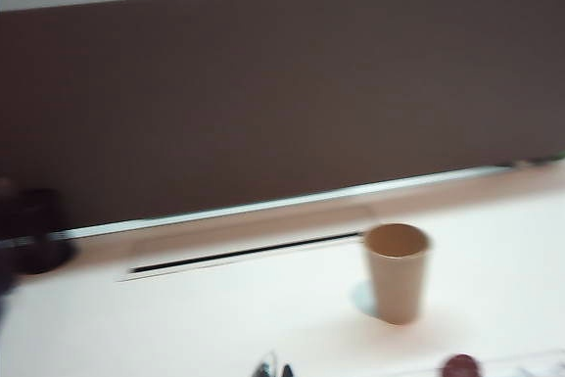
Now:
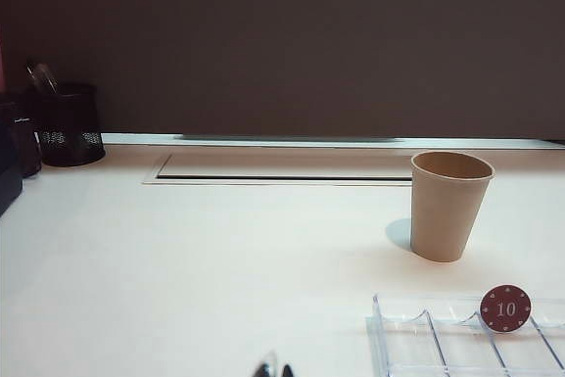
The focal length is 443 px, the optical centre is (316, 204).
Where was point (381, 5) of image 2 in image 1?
[316, 77]
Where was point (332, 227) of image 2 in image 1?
[302, 302]
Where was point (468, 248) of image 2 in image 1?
[425, 304]
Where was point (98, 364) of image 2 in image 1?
out of view
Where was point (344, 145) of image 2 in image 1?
[302, 200]
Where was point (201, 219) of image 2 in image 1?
[179, 315]
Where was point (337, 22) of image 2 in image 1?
[278, 97]
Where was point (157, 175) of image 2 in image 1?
[129, 269]
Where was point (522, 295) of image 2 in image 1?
[472, 361]
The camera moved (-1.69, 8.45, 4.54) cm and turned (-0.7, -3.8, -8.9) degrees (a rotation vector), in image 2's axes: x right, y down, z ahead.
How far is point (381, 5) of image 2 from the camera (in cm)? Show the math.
Match in image 1: (316, 77)
Lens distortion: small
Without the rotation = (316, 77) rotated by (0.7, 3.8, 8.9) degrees = (366, 74)
Shift in y = 74 - 5 = 69 px
Pixels from centre = 74 - 204 = -130 px
Depth = (focal length × move down - pixels from centre × move ahead) / shift = (443 × 8.45 - (-130) × 4.54) / 69 = (3743.35 - (-590.2)) / 69 = 4333.55 / 69 = 62.8 cm
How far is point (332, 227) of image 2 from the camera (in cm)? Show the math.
Match in image 1: (302, 302)
Lens distortion: small
Without the rotation = (302, 302) rotated by (0.7, 3.8, 8.9) degrees = (317, 295)
Shift in y = 295 - 227 = 68 px
Pixels from centre = 295 - 204 = 91 px
Depth = (focal length × move down - pixels from centre × move ahead) / shift = (443 × 8.45 - 91 × 4.54) / 68 = (3743.35 - 413.14) / 68 = 3330.21 / 68 = 49.0 cm
